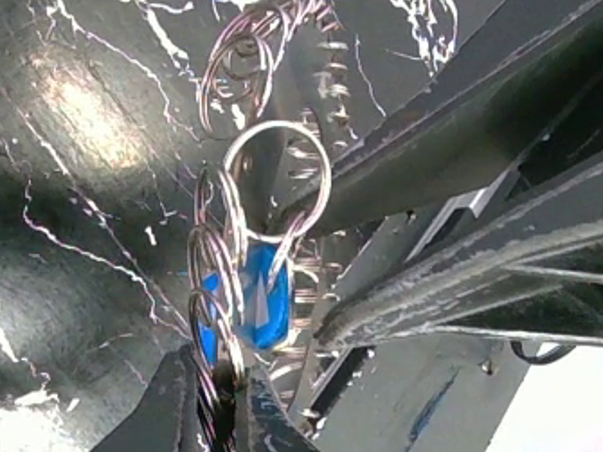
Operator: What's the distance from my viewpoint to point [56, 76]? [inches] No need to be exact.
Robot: 11 in
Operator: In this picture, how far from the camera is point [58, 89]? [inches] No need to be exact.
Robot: 11 in
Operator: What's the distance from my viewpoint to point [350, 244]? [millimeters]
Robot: 378 mm
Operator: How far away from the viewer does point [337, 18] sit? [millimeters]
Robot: 382 mm
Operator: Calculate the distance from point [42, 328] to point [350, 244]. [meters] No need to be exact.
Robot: 0.17 m
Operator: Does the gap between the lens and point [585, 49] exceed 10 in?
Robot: no
